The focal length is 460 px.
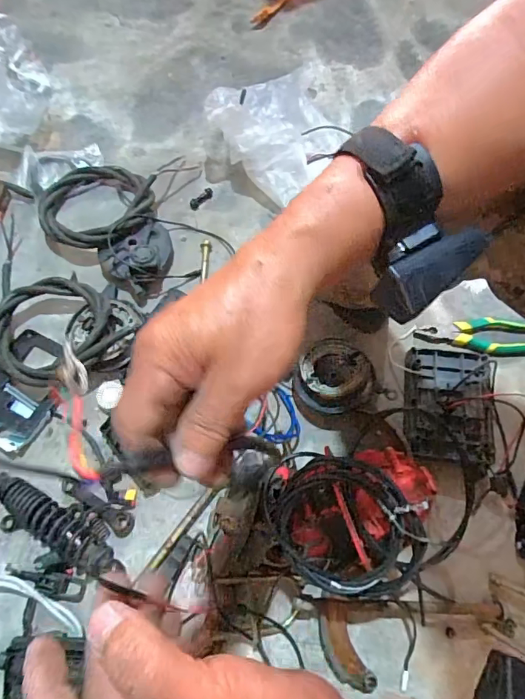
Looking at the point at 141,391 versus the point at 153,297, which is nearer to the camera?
the point at 141,391

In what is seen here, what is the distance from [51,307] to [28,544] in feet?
1.206

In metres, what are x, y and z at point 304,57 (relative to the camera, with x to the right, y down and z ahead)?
(0.084, -0.591, 0.922)

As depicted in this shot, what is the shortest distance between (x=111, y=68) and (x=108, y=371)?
0.646 metres

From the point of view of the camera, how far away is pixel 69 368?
697mm

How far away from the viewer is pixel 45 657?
20.5cm

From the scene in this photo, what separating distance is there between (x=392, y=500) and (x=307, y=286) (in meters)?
0.377

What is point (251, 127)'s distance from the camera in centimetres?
75.8

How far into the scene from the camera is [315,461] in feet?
1.796

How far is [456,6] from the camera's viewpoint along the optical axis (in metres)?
0.996

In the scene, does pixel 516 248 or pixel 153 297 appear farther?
pixel 153 297

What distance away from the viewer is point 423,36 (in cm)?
96.7

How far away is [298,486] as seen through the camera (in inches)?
21.16

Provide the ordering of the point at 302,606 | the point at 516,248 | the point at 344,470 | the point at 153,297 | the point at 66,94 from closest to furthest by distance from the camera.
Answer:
the point at 516,248, the point at 344,470, the point at 302,606, the point at 153,297, the point at 66,94

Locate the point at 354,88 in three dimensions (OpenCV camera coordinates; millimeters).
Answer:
(186, -529, 924)

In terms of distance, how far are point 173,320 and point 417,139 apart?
0.524 feet

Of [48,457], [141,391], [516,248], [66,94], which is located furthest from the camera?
[66,94]

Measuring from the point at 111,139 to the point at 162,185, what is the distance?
0.147 meters

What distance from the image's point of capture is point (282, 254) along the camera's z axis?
229mm

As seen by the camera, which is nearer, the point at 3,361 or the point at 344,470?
the point at 344,470

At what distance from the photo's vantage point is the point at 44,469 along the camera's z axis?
0.674 meters

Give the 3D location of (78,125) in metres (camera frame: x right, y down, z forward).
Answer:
(-0.355, -0.433, 0.879)

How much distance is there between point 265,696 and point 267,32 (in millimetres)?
1123
